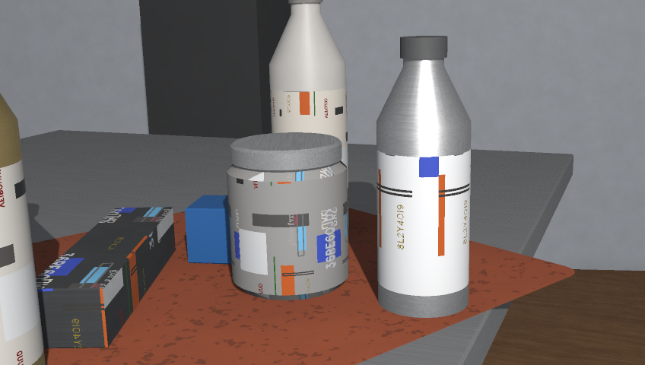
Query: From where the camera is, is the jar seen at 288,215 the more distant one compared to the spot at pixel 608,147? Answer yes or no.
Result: no
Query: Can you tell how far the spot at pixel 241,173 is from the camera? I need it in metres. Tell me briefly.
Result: Estimated at 0.533 m.
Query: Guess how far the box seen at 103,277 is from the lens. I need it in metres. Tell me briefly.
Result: Approximately 0.485 m.
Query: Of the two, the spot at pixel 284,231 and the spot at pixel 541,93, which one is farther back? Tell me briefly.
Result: The spot at pixel 541,93, by depth.
